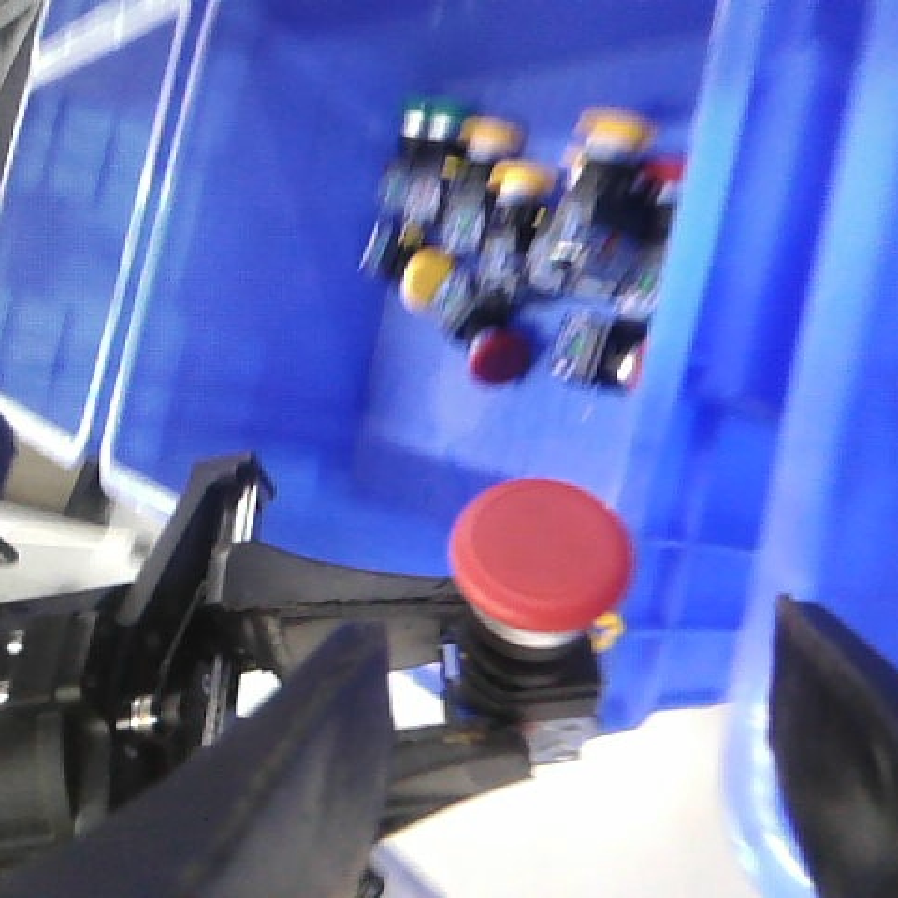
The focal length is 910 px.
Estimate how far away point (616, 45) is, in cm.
49.2
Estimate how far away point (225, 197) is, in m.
0.583
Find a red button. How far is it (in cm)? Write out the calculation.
Pixel: (539, 550)
Opposite edges: (449, 555), (633, 555)
Size in the image = 633 - 449 = 184 px
Actual size ≈ 3.8 cm
Depth = focal length * actual size / size in the image = 910 * 3.8 / 184 = 18.8 cm
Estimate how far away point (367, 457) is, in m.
0.642
